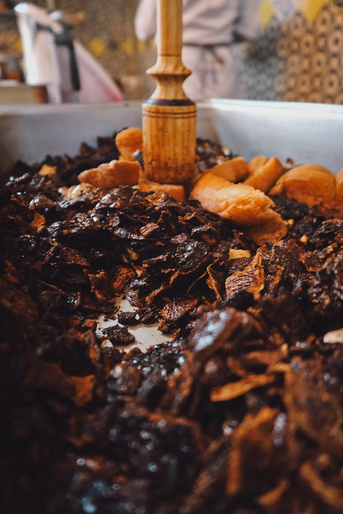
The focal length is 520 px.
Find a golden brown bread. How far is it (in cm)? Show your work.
Pixel: (233, 200)
Edge pixels: (195, 186), (270, 215)
Apparent size = sqrt((270 - 195)^2 + (215 - 186)^2) = 80 px
Actual size ≈ 7.5 cm
Depth = focal length * actual size / apparent size = 520 * 7.5 / 80 = 48.8 cm
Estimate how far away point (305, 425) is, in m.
0.30
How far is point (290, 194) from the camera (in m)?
0.56
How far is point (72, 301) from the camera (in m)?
0.43
